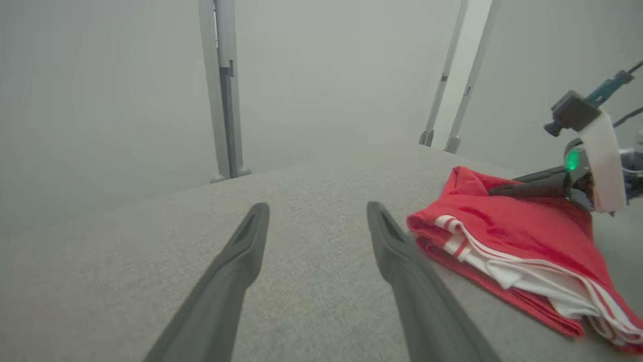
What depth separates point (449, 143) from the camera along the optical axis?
1.12 meters

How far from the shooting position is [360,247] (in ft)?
0.77

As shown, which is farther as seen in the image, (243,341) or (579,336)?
(579,336)

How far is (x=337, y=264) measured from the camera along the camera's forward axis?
213mm

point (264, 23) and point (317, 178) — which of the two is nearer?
point (317, 178)

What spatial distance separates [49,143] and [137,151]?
12.9cm

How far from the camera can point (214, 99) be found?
22.03 inches

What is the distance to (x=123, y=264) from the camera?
0.652ft

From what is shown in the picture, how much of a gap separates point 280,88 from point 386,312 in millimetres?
596

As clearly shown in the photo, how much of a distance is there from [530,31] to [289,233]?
42.28 inches

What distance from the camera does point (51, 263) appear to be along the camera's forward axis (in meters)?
0.20

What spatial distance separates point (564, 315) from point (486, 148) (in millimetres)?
982

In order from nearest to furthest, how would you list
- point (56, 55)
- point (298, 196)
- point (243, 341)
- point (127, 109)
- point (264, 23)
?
point (243, 341) < point (298, 196) < point (56, 55) < point (127, 109) < point (264, 23)

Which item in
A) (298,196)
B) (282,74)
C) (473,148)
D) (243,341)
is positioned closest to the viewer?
(243,341)

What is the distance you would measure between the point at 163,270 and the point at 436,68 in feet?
3.86

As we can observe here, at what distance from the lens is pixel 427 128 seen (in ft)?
3.78

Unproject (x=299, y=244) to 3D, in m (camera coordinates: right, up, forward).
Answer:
(-0.018, -0.064, 0.232)

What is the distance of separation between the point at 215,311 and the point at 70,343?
15.9 centimetres

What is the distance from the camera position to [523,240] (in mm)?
210

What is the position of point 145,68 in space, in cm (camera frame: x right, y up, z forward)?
(-31.6, 19.5, 44.9)

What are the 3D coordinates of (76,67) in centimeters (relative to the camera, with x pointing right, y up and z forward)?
(-38.9, 17.3, 38.5)

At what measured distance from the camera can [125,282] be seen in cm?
18.2
